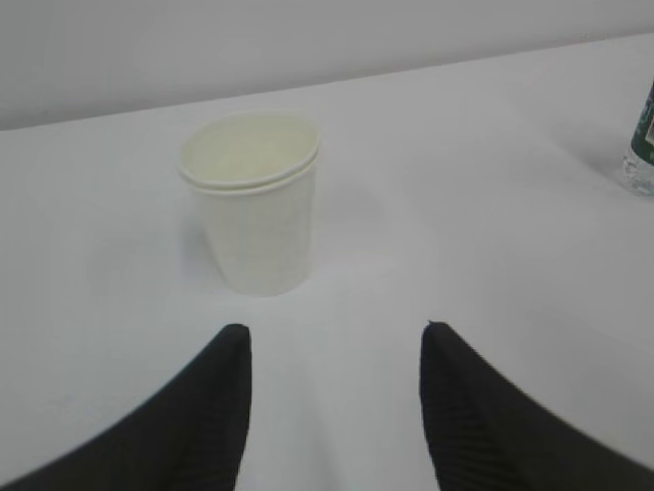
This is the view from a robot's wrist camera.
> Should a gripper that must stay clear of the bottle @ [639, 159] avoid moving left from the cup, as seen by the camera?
no
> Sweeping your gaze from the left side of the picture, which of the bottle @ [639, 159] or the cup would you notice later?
the bottle
